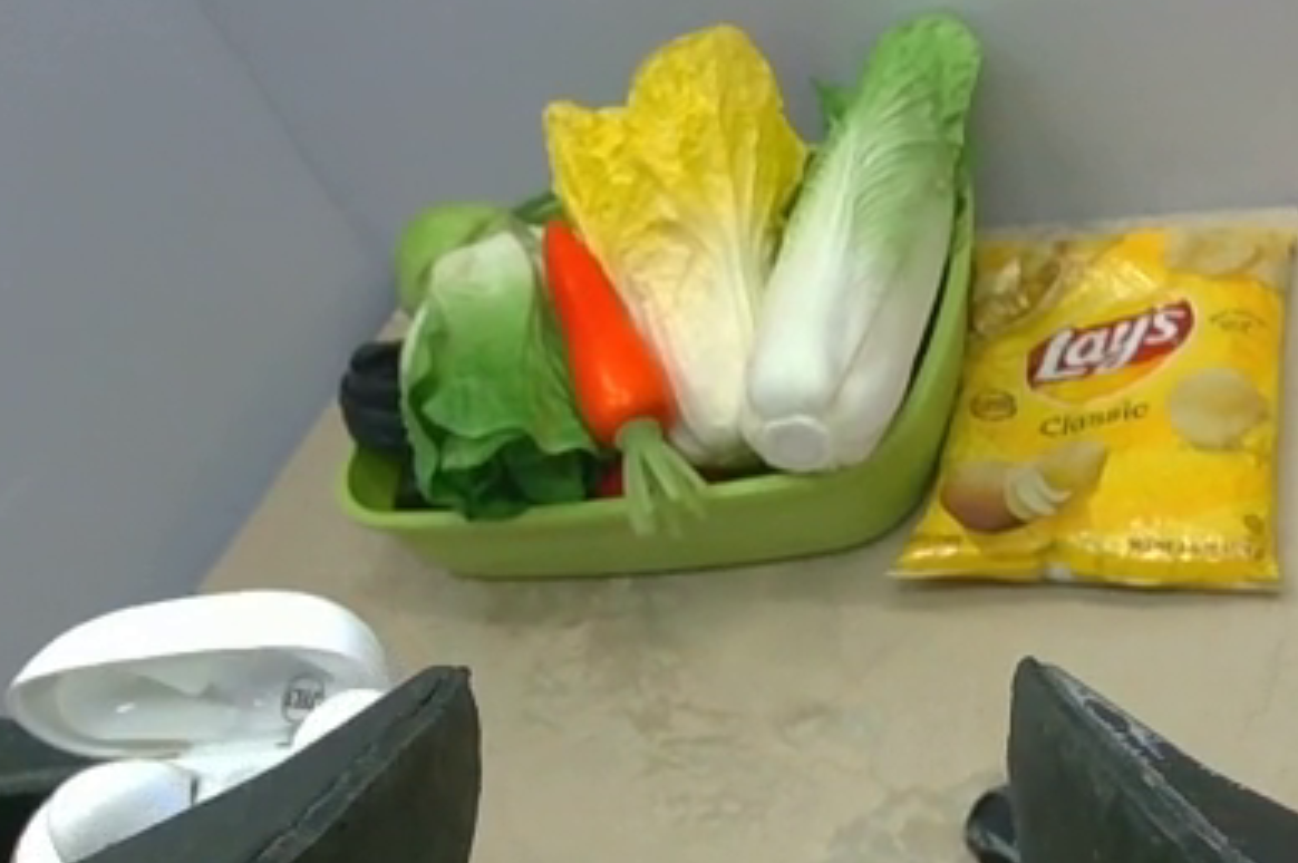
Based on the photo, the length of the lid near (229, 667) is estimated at 5.1 centimetres.
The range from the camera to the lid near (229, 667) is 17.3 centimetres.
